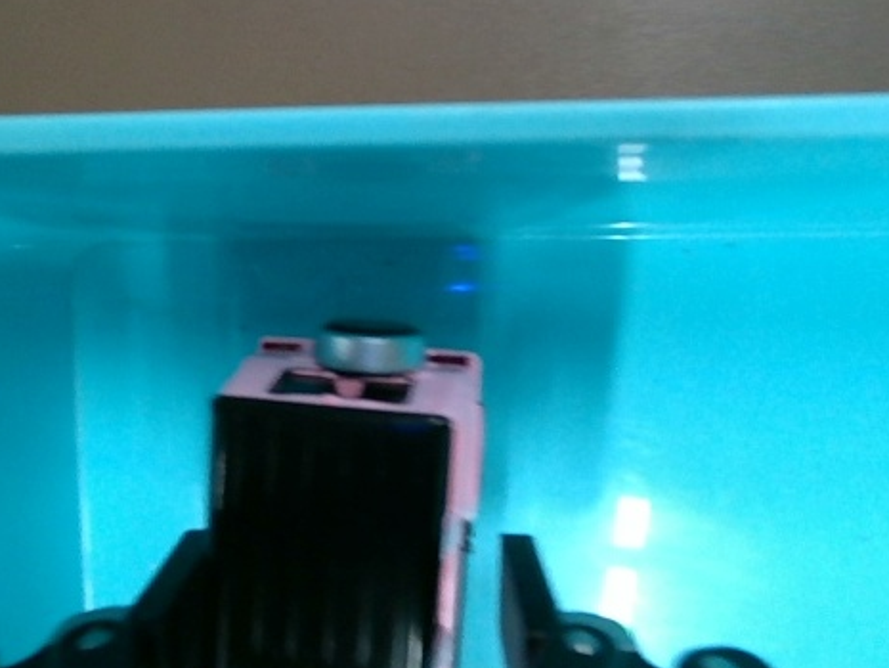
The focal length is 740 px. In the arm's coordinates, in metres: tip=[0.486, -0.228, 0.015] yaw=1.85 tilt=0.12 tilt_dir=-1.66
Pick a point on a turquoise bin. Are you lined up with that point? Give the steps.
Turquoise bin: at (737, 312)
Where the gripper would land: (363, 571)
Gap right in the picture ≈ 0.087 m
Gap up in the picture ≈ 0.055 m
Picture right, in the arm's axes = (cos(yaw), sin(yaw)) = (cos(1.85), sin(1.85)) = (-0.276, 0.961)
Picture up, in the arm's axes = (-sin(yaw), cos(yaw)) = (-0.961, -0.276)
Move = gap right × picture right + gap up × picture up = 0.087 × (-0.276, 0.961) + 0.055 × (-0.961, -0.276) = (-0.077, 0.068) m
Goal = tip + move = (0.486, -0.228) + (-0.077, 0.068) = (0.409, -0.160) m
Distance to move = √((-0.077)² + 0.068²) = 0.103 m
Lined up (within 0.02 m)? 0.103 ≥ 0.02, so no
